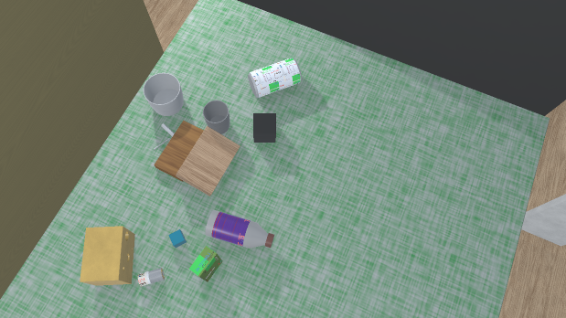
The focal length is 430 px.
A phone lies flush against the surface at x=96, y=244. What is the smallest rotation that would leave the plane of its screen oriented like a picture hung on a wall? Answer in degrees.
90
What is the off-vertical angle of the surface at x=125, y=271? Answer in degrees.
0
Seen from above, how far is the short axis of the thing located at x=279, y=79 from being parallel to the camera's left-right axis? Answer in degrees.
64
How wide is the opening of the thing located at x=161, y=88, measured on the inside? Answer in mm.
85
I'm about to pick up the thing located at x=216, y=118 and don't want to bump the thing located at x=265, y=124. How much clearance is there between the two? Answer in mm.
57
